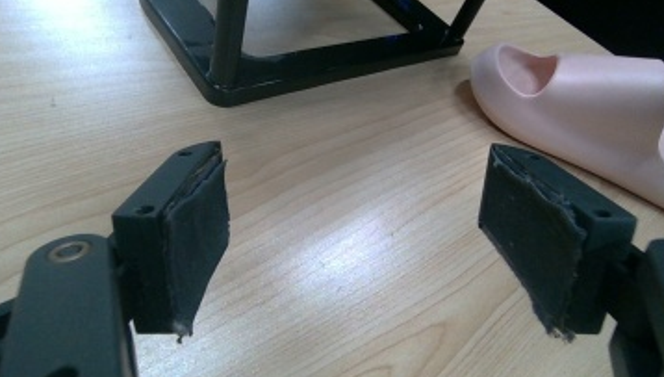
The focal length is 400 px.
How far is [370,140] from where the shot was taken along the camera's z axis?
10.84 inches

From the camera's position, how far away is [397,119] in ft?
0.984

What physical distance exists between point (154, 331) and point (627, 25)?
770mm

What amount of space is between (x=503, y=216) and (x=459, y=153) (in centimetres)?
20.5

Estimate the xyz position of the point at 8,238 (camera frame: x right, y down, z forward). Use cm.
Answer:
(-13.7, 2.1, 16.8)

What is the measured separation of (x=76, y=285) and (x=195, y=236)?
0.026 meters

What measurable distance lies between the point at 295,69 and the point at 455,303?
18.4 cm

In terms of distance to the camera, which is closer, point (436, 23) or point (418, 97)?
point (418, 97)

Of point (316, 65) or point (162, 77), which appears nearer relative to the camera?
point (162, 77)

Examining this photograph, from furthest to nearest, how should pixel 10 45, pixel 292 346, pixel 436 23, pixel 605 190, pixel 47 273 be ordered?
pixel 436 23
pixel 605 190
pixel 10 45
pixel 292 346
pixel 47 273

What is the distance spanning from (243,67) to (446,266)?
0.178 metres

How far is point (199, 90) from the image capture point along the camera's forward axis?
0.255 meters

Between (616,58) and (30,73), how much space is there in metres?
0.401

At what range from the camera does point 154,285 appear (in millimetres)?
75

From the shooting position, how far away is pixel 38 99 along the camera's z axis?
216 mm

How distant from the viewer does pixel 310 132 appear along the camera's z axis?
0.860 ft

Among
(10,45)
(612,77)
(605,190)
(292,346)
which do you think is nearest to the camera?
(292,346)

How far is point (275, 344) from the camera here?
0.173m

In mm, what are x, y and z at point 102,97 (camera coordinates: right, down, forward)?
(-133, -53, 230)

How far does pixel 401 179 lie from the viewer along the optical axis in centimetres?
26.0

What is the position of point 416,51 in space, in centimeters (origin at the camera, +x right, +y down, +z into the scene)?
(7.4, -12.1, 35.2)

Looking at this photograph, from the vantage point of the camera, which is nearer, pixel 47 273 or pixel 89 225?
pixel 47 273

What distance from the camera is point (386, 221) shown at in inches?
9.22
